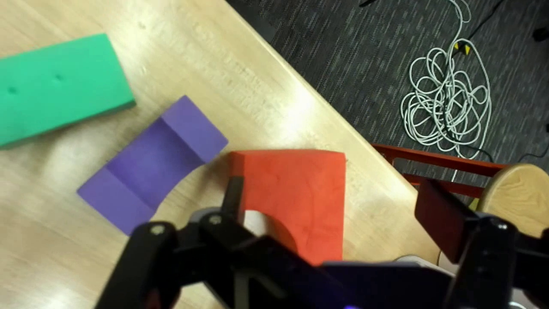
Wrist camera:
<question>gripper aperture needed for the purple notched block at 154,159?
A) 3.5 centimeters
B) 1.8 centimeters</question>
<answer>A</answer>
<question>I'd like the real length of the purple notched block at 154,159, please.
A) 7.5 centimeters
B) 4.1 centimeters</question>
<answer>A</answer>
